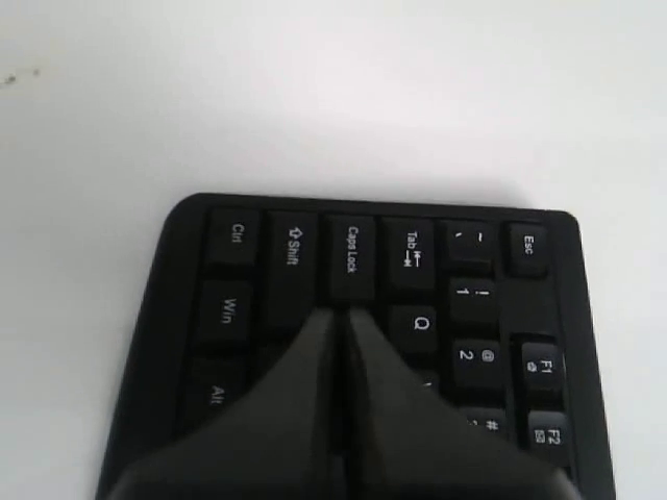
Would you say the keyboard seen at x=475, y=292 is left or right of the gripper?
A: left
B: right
B: right
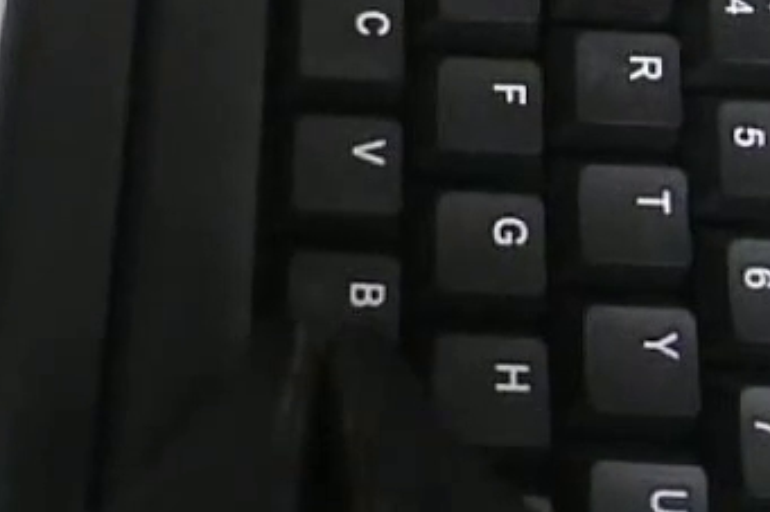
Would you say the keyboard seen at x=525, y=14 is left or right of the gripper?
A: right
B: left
A: right
